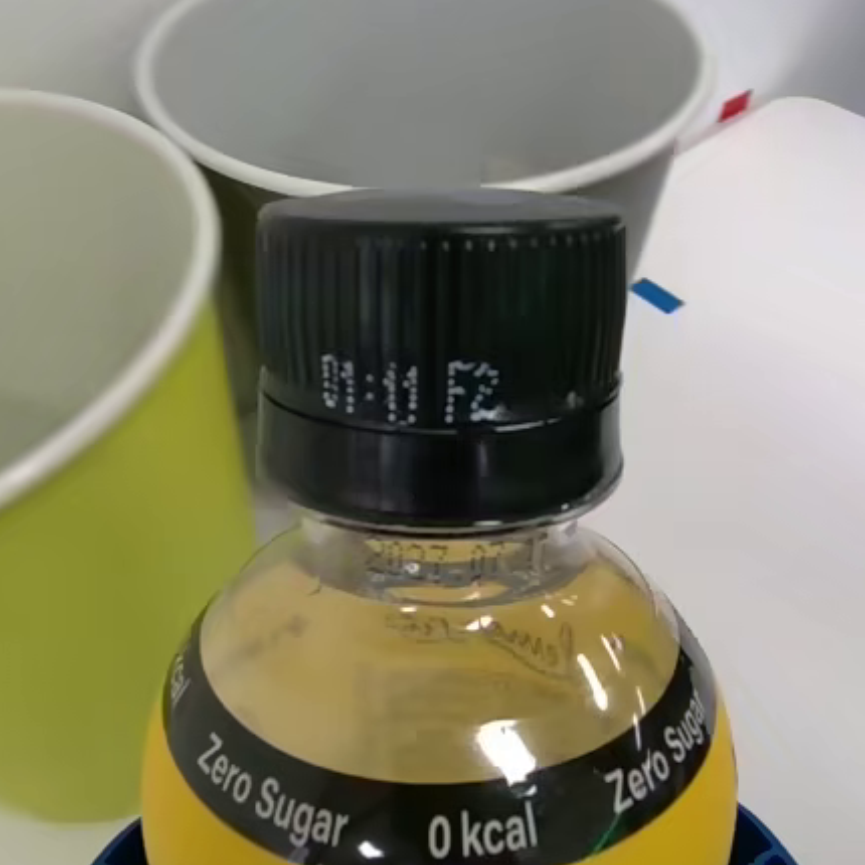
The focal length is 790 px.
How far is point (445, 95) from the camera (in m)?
0.383
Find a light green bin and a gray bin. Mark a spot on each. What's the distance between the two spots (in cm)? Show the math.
Light green bin: pixel (87, 630), depth ~ 22.6 cm
Gray bin: pixel (429, 67), depth ~ 37.3 cm
Difference across the image ~ 26.3 cm
Depth difference = 37.3 - 22.6 = 14.7 cm
Total distance = sqrt(difference across the image**2 + depth difference**2) = sqrt(26.3**2 + 14.7**2) = 30.1 cm
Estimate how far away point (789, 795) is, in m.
0.351
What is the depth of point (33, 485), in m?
0.172
